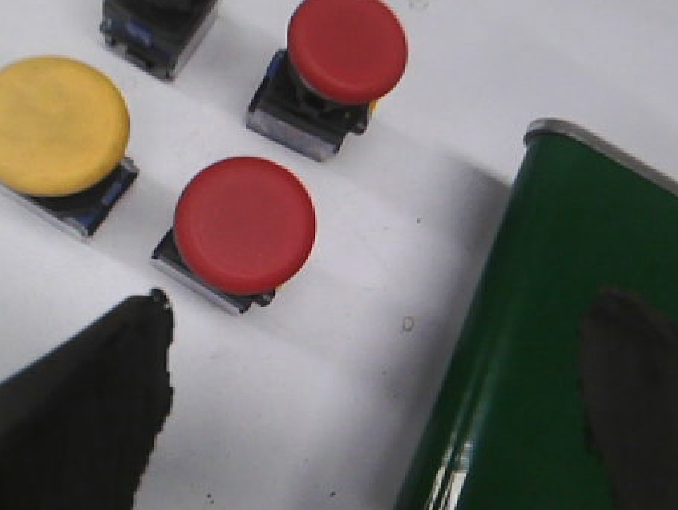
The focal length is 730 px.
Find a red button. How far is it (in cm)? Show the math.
Position in the image: (242, 211)
Opposite edges: (173, 225), (314, 225)
Size in the image = 314 - 173 = 141 px
Actual size: about 3.7 cm
Depth = focal length * actual size / size in the image = 730 * 3.7 / 141 = 19.2 cm
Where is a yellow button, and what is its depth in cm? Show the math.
Position in the image: (47, 118)
Opposite edges: (49, 57), (49, 196)
Size in the image = 196 - 57 = 139 px
Actual size: about 3.7 cm
Depth = focal length * actual size / size in the image = 730 * 3.7 / 139 = 19.4 cm
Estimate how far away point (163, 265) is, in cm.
24.4
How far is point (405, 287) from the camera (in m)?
0.287
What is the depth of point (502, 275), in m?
0.230
